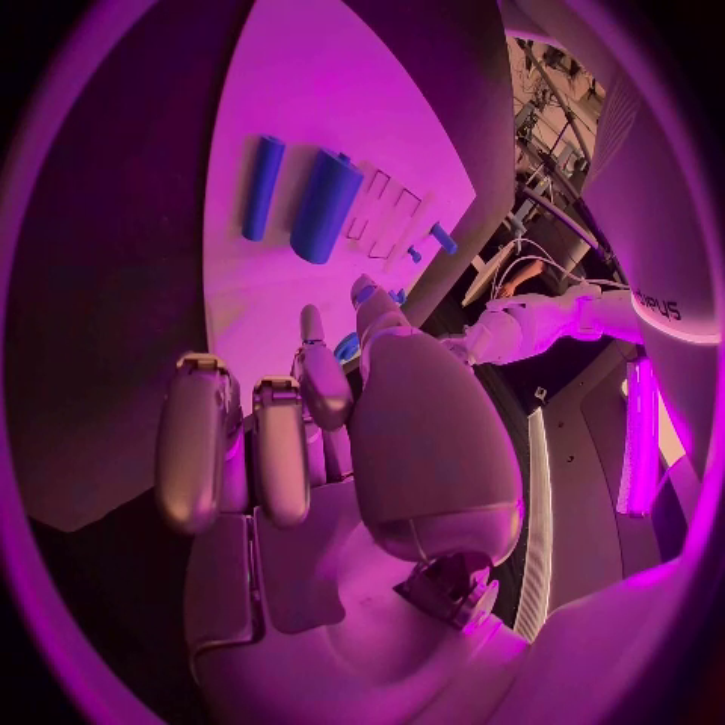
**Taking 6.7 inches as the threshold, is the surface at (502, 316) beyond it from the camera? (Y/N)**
Y.

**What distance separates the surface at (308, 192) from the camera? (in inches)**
4 inches.

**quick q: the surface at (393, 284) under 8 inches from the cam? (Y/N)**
N.

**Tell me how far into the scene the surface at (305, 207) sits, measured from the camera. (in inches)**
5 inches.

